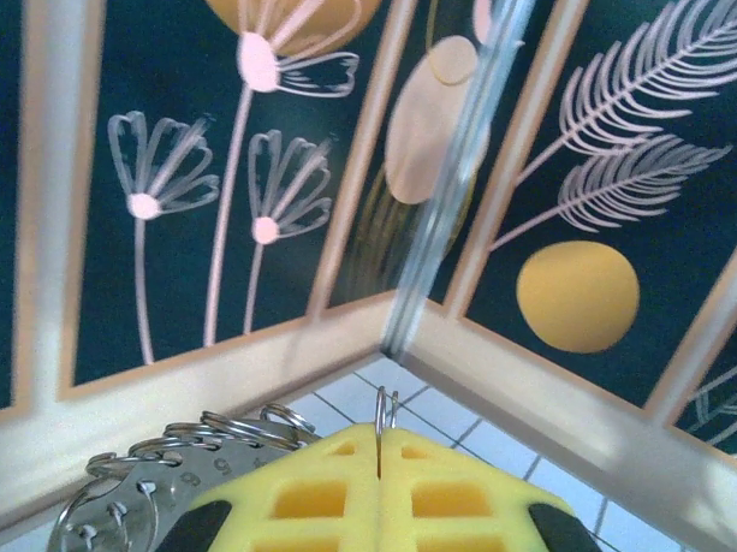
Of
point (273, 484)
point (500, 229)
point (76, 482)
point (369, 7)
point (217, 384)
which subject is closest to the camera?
point (273, 484)

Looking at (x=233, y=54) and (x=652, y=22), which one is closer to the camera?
(x=233, y=54)

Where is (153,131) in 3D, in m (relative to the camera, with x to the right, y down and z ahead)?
(-0.168, -0.113, 0.371)

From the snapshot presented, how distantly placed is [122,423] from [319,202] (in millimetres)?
319

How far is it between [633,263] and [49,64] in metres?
0.714

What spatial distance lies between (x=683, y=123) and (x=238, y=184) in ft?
1.918

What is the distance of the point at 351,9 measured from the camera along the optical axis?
482 mm

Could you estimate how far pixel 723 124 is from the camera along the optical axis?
60.7 cm

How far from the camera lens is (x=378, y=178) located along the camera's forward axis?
0.657m

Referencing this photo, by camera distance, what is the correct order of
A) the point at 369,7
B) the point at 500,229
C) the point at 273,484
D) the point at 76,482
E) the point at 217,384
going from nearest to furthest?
the point at 273,484, the point at 76,482, the point at 369,7, the point at 217,384, the point at 500,229

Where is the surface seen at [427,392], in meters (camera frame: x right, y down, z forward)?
(0.097, 0.192, 0.782)

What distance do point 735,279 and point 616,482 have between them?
1.161ft

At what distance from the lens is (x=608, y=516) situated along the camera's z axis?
2.065ft

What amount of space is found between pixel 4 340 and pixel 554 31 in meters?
0.768

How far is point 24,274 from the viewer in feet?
1.109

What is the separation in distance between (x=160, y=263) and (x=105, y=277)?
1.95 inches

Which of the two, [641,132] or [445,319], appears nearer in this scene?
[641,132]

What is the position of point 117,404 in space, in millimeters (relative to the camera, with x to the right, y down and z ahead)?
(-241, 124, 454)

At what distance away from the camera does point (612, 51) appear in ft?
2.177

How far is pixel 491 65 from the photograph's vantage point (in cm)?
73.8

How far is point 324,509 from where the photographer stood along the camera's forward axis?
0.234ft

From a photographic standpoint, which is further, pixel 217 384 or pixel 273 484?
pixel 217 384

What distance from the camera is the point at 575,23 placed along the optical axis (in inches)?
26.95
